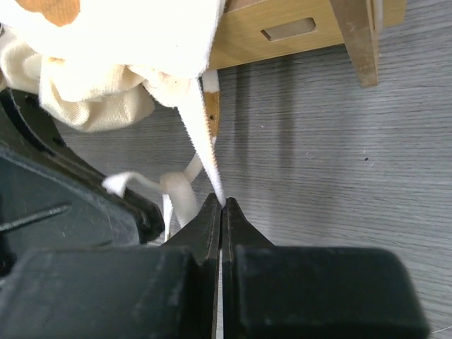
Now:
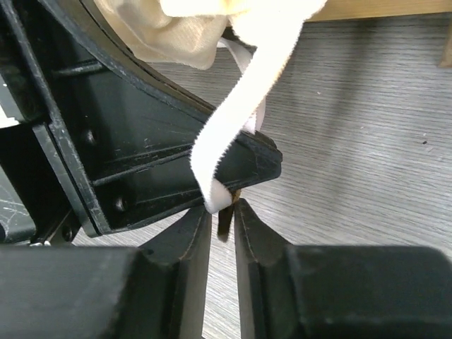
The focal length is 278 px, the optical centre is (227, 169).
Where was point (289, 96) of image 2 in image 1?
[236, 133]
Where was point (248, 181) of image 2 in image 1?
moved
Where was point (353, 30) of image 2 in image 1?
[281, 64]
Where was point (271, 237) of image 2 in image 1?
on the gripper
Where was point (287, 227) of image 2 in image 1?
hidden
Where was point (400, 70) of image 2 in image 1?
[329, 95]
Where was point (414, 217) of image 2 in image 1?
[373, 234]
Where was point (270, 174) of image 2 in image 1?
moved
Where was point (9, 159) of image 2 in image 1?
out of view
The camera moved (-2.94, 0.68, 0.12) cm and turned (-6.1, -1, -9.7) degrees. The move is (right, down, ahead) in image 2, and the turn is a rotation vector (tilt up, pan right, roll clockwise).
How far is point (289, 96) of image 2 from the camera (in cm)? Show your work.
In image 1: (236, 133)
Lens distortion: small
Without the rotation = (236, 133) rotated by (6.1, 1, 9.7) degrees = (250, 105)
Parallax in x = 250 - 289 = -39 px
Pixels from centre = 250 - 227 = 23 px
Depth = (focal length × move right - pixels from centre × move ahead) / parallax = (278 × (-2.94) - 23 × 0.12) / (-39) = (-817.32 - 2.76) / (-39) = -820.08 / (-39) = 21.0 cm
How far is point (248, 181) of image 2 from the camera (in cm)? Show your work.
In image 1: it moved, so can't triangulate
Depth ≈ 12.6 cm
